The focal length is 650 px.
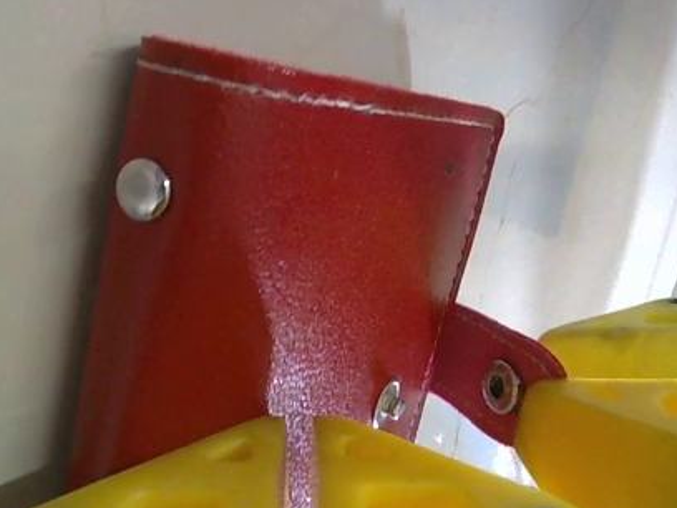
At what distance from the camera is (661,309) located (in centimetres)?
15.2

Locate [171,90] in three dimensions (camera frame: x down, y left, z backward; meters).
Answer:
(-0.017, 0.018, -0.067)

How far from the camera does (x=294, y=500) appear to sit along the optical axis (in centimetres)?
9.7

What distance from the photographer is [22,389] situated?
2.94 inches

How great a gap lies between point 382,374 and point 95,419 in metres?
0.054

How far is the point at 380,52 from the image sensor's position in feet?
0.364

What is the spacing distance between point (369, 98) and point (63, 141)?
0.129 ft

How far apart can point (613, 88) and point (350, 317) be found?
0.177 metres

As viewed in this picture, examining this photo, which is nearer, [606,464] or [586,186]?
[606,464]

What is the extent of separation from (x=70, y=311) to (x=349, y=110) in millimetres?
43

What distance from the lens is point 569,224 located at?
9.63 inches

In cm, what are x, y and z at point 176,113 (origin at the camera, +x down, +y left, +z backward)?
(-1.5, 1.7, -6.7)

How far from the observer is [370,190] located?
0.309 ft

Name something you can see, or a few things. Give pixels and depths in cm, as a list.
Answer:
- card holder (286, 258): 8.4 cm

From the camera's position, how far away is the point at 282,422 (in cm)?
8.8

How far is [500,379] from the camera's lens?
0.411ft

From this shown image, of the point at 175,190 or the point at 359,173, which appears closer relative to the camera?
the point at 175,190

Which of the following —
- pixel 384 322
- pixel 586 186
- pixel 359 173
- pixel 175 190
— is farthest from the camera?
pixel 586 186
